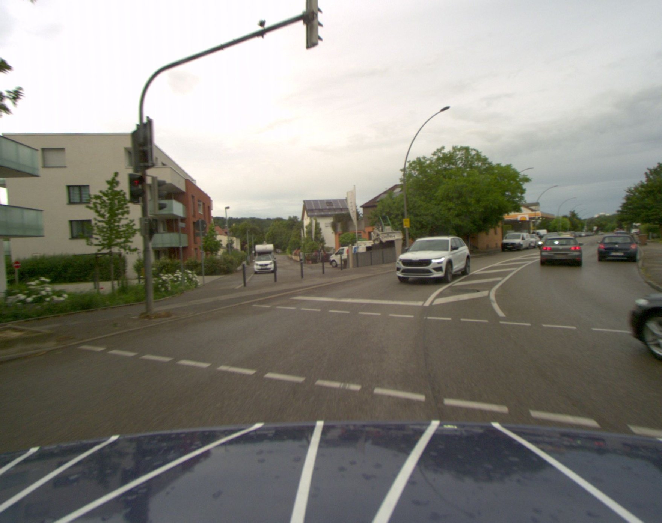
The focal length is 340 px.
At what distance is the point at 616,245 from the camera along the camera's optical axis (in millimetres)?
18773

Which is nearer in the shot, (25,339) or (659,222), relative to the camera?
(25,339)

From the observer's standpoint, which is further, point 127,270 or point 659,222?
point 659,222

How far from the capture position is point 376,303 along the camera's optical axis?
9.50 m

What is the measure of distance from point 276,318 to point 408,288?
5868 millimetres

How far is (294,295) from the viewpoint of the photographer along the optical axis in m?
10.9

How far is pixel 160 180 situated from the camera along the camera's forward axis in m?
28.5

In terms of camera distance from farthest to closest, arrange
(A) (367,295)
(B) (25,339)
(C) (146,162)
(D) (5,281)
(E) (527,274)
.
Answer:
(D) (5,281) → (E) (527,274) → (A) (367,295) → (C) (146,162) → (B) (25,339)

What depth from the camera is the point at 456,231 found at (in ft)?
95.4

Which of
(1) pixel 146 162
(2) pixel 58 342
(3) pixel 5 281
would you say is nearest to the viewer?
(2) pixel 58 342

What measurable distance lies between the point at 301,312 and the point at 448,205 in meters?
24.6

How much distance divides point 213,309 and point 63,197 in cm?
2705

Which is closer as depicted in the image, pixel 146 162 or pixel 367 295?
pixel 146 162

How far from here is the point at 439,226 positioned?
34262mm

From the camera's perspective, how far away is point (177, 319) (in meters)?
7.72

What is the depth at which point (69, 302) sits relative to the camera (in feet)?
28.2

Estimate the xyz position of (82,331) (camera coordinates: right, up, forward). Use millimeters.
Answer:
(-5022, -1406, 6793)

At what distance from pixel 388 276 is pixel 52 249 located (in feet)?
91.5

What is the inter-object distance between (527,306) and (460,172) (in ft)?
86.7

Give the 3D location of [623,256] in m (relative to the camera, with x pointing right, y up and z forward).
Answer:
(15.41, 0.29, 18.50)

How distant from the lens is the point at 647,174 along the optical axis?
42362 mm

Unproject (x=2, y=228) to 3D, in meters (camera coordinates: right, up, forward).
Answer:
(-13.47, 1.37, 13.58)

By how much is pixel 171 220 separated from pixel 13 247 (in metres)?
12.2
